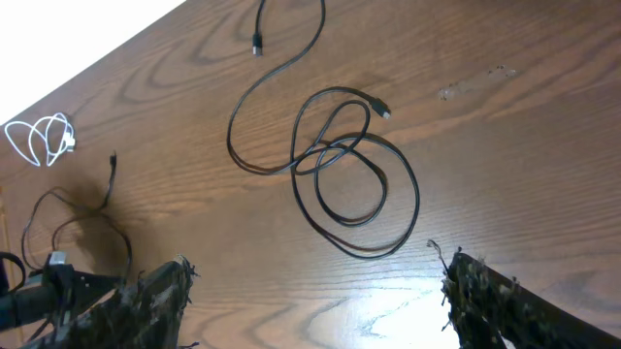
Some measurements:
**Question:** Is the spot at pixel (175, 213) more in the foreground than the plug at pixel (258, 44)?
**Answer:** no

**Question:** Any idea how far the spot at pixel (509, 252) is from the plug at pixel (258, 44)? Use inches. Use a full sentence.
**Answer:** The straight-line distance between the spot at pixel (509, 252) and the plug at pixel (258, 44) is 16.9 in.

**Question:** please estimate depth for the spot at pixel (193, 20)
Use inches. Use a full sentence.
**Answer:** In camera coordinates, the spot at pixel (193, 20) has a depth of 20.9 in.

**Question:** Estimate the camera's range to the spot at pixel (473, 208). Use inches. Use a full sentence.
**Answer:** The spot at pixel (473, 208) is at a depth of 14.3 in.

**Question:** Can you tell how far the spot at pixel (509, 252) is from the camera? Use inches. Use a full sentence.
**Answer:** The depth of the spot at pixel (509, 252) is 13.7 in.

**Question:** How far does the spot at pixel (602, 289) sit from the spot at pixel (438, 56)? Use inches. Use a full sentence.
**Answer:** The spot at pixel (438, 56) and the spot at pixel (602, 289) are 11.8 in apart.

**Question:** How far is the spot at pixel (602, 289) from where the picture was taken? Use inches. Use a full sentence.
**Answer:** As far as I can tell, the spot at pixel (602, 289) is 12.5 in from the camera.

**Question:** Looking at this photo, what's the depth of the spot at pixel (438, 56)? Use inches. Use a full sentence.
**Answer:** In this image, the depth of the spot at pixel (438, 56) is roughly 14.8 in.

